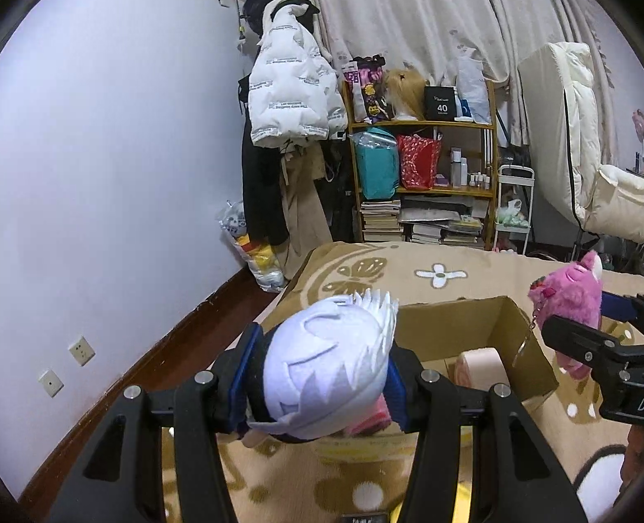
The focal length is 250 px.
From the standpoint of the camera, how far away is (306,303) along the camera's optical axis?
0.50 meters

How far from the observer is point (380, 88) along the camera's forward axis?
0.95 meters

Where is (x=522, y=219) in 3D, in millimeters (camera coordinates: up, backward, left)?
(202, -920, -955)

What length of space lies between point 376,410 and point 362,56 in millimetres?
1442

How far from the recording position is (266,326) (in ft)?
1.50

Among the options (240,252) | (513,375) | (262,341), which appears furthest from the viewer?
(240,252)

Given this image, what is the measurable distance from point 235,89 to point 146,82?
1.757 feet

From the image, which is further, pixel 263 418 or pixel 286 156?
pixel 286 156

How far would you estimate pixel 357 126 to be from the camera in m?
1.03

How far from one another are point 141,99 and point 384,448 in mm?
1219

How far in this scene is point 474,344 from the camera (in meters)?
0.30

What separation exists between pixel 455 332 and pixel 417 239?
39.18 inches

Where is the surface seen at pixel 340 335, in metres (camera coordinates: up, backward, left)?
(-0.024, -0.080, -0.006)

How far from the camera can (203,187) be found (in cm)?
104.4

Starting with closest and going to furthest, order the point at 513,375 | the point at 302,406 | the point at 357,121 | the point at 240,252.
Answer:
1. the point at 302,406
2. the point at 513,375
3. the point at 357,121
4. the point at 240,252

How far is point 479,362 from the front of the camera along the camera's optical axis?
0.24m

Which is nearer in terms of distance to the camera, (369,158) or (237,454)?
(237,454)

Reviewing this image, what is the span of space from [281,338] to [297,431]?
3.3cm

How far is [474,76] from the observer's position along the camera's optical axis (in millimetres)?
743

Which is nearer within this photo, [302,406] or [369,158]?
[302,406]

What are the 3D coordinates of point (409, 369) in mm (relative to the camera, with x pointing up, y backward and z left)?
(-38, -80, -31)

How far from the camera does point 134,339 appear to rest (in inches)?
31.20

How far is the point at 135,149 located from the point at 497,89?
1711 millimetres
